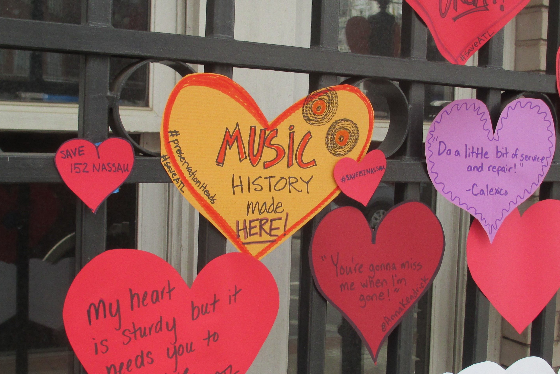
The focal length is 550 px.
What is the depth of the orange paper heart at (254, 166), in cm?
77.8
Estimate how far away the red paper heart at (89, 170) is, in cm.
69.2
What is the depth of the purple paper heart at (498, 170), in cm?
95.8
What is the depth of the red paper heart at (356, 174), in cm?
84.1
